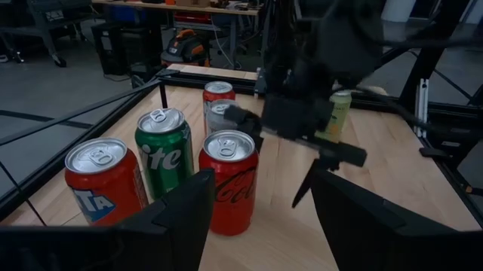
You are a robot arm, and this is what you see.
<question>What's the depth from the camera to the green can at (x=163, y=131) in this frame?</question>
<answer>About 28.1 cm.</answer>
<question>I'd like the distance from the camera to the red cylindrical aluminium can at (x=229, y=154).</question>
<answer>About 26.0 cm.</answer>
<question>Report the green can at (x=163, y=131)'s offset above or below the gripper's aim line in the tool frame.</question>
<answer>Down by 3.3 cm.</answer>
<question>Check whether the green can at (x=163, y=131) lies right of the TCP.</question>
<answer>No.</answer>
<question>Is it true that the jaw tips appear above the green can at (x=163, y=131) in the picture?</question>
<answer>No.</answer>
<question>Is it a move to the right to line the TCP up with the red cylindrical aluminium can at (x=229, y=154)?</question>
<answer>No.</answer>
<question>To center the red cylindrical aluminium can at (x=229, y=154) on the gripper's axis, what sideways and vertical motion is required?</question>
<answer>Left by 2.6 cm, down by 5.0 cm.</answer>
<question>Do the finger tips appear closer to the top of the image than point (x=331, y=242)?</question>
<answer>Yes.</answer>
